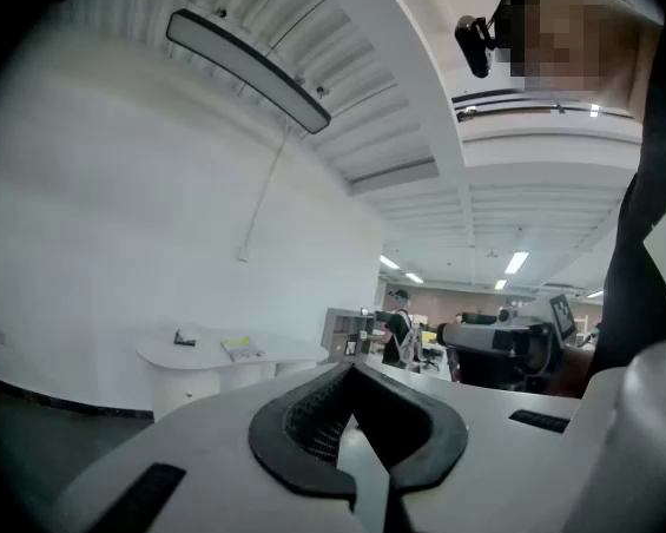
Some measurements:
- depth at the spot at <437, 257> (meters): 3.60
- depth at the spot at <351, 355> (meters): 2.19
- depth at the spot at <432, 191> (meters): 1.84
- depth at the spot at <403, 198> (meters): 2.14
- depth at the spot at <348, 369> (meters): 0.10
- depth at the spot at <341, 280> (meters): 2.08
